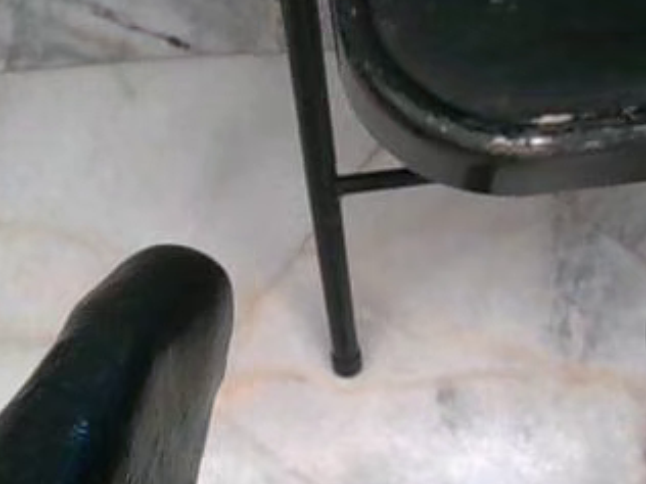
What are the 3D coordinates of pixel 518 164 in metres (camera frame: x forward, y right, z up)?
(0.260, 0.063, 0.025)

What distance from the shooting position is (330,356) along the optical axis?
2.158ft

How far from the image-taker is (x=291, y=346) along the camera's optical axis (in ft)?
2.17

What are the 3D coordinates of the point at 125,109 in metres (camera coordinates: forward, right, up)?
(0.729, -0.170, 0.115)

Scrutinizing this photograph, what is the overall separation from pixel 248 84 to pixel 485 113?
1.637 ft

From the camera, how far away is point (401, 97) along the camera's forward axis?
262 millimetres

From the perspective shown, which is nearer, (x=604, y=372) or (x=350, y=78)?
(x=350, y=78)

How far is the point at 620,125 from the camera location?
252 mm

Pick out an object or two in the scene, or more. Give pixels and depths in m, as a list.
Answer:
- marble floor (17,182): 0.715 m

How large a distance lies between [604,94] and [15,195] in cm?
57.5

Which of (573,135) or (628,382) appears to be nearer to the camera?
(573,135)

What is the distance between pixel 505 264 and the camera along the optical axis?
672 mm

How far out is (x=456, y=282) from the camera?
2.197ft

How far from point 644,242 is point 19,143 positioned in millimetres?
541

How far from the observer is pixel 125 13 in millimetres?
757

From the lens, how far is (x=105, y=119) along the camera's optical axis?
0.73m

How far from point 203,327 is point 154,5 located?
2.342ft
